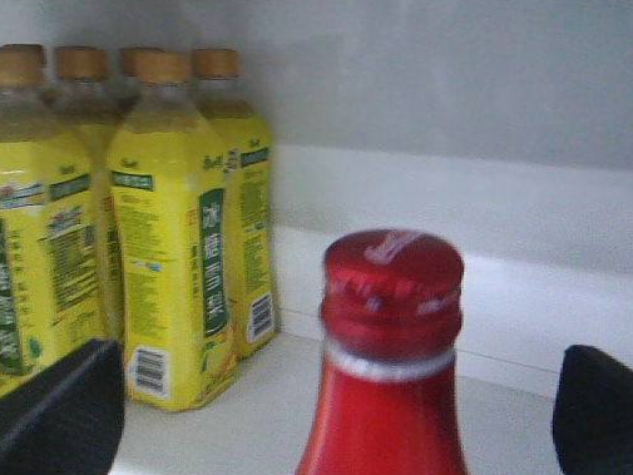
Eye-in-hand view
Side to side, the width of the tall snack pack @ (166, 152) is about 0.061 m.
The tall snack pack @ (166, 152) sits 0.356 m from the camera.
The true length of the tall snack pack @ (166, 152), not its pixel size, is 0.221 m.
